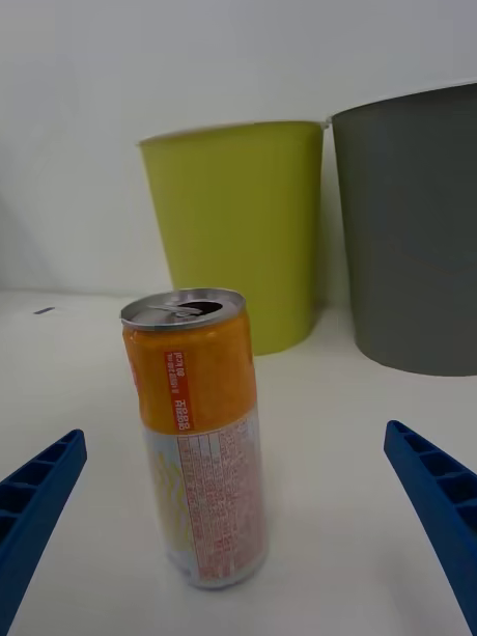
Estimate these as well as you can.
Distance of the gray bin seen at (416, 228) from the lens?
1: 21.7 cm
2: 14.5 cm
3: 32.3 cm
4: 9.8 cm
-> 3
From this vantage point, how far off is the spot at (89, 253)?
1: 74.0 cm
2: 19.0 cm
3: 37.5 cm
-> 1
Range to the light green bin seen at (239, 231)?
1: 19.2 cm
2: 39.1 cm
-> 2
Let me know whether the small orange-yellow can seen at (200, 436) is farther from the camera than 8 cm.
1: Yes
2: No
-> 1
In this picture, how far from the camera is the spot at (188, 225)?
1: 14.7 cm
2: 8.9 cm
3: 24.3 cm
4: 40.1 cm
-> 4
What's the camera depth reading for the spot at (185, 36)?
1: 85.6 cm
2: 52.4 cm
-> 2
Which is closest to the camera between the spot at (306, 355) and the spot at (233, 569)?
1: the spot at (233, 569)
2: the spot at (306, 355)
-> 1
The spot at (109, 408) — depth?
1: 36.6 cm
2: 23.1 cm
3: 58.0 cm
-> 1
